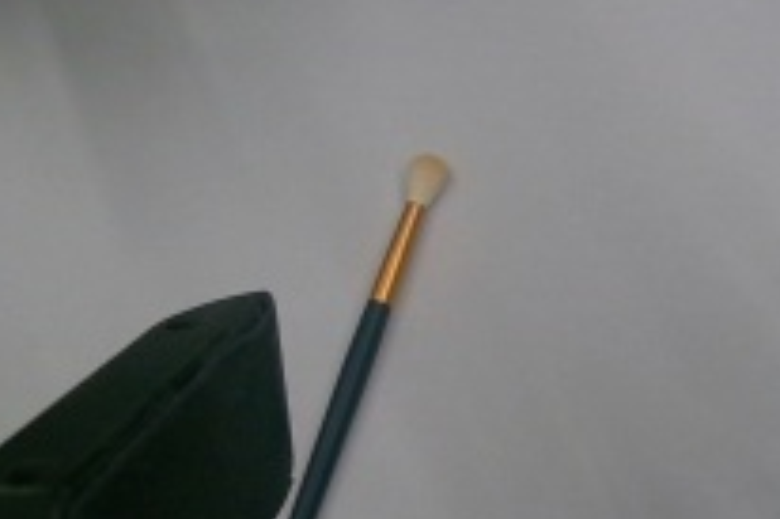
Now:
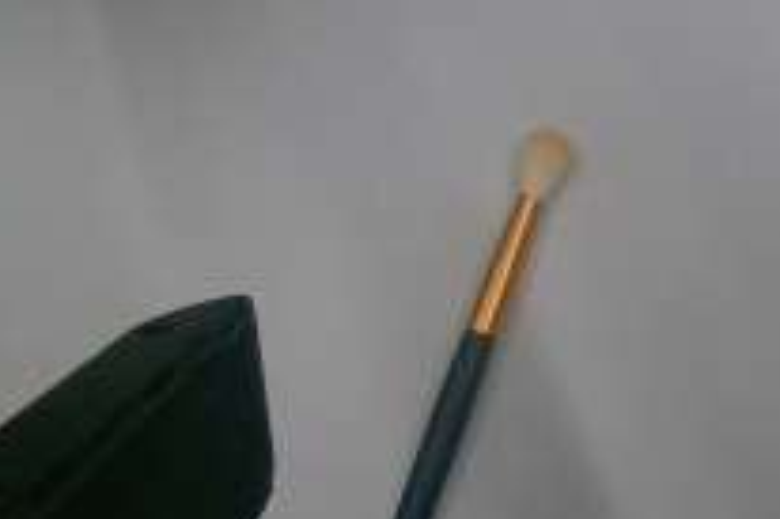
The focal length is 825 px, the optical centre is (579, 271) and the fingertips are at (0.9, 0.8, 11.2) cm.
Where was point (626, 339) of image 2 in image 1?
[493, 303]
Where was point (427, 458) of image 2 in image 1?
[340, 397]
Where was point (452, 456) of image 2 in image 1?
[359, 394]
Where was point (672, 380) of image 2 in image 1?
[528, 331]
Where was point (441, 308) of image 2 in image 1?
[346, 288]
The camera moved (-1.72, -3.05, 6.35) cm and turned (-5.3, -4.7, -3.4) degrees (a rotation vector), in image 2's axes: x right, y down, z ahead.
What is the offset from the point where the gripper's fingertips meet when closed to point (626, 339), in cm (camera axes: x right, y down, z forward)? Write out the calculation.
Match in image 1: (493, 303)
Lens distortion: small
Without the rotation = (493, 303) rotated by (5.3, 4.7, 3.4) degrees = (561, 224)
Shift in y = 224 - 339 = -115 px
Pixels from centre = 224 - 271 = -47 px
Depth = (focal length × move down - pixels from centre × move ahead) / shift = (825 × (-3.05) - (-47) × 6.35) / (-115) = (-2516.25 - (-298.45)) / (-115) = -2217.8 / (-115) = 19.3 cm
Right of the camera = (x - centre x) × depth / focal length = (626 - 579) × 19.3 / 825 = 1.1 cm
Down from the camera = (y - centre y) × depth / focal length = (339 - 271) × 19.3 / 825 = 1.6 cm
From the fingertips = (right, down, depth) - fingertips = (1.1, 1.6, 19.3) - (0.9, 0.8, 11.2) = (0.2, 0.8, 8.1) cm
Between the fingers? no
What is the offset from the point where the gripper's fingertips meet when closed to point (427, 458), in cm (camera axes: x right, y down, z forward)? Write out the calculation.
Match in image 1: (340, 397)
Lens distortion: small
Without the rotation = (340, 397) rotated by (5.3, 4.7, 3.4) degrees = (409, 306)
Shift in y = 306 - 458 = -152 px
Pixels from centre = 306 - 271 = 35 px
Depth = (focal length × move down - pixels from centre × move ahead) / shift = (825 × (-3.05) - 35 × 6.35) / (-152) = (-2516.25 - 222.25) / (-152) = -2738.5 / (-152) = 18.0 cm
Right of the camera = (x - centre x) × depth / focal length = (427 - 579) × 18.0 / 825 = -3.3 cm
Down from the camera = (y - centre y) × depth / focal length = (458 - 271) × 18.0 / 825 = 4.1 cm
From the fingertips = (right, down, depth) - fingertips = (-3.3, 4.1, 18.0) - (0.9, 0.8, 11.2) = (-4.2, 3.3, 6.8) cm
Between the fingers? no
